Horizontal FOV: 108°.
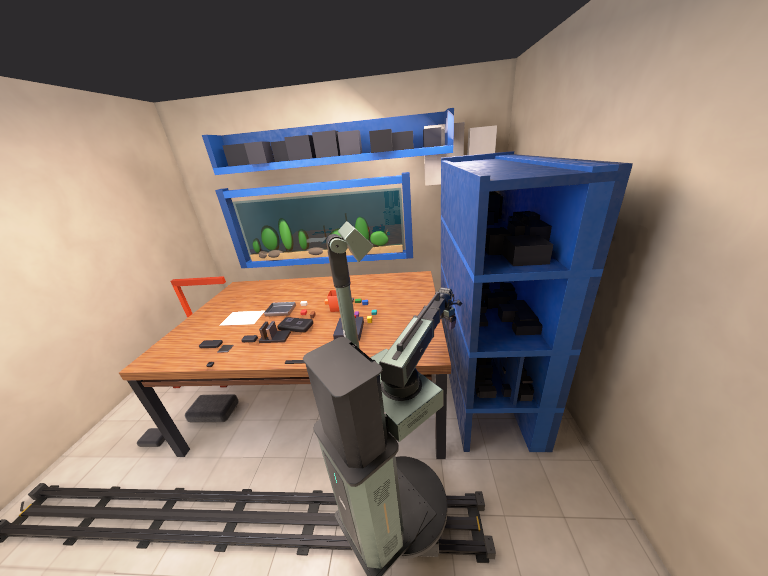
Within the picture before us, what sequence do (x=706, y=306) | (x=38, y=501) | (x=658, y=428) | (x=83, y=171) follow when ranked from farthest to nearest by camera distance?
(x=83, y=171)
(x=38, y=501)
(x=658, y=428)
(x=706, y=306)

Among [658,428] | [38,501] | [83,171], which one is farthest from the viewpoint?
[83,171]

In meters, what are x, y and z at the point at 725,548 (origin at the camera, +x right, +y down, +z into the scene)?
(1.238, 0.945, 1.023)

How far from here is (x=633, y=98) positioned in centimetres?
133.1

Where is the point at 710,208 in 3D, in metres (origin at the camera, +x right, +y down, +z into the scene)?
(1.176, -0.286, 1.017)

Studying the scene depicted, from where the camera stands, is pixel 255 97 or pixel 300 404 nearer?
pixel 300 404

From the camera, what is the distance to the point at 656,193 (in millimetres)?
1233

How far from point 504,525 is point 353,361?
1376mm

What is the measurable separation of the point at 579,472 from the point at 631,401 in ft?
1.872

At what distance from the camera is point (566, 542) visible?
4.555ft

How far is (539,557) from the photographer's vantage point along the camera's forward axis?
134.8cm

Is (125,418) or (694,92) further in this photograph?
(125,418)

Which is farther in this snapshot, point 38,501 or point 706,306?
point 38,501

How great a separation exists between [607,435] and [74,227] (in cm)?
400.5

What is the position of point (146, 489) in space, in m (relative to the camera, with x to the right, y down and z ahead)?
(-1.480, 1.255, 1.759)

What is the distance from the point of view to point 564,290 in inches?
50.80

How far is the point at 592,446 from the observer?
5.834 feet

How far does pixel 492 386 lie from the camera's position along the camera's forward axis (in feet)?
5.570

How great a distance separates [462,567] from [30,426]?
285.6 cm

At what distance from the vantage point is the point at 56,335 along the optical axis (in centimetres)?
207.8

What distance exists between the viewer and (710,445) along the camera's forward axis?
105.8 centimetres

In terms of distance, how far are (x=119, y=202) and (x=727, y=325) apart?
4.056 m

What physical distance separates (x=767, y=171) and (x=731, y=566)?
1356 mm
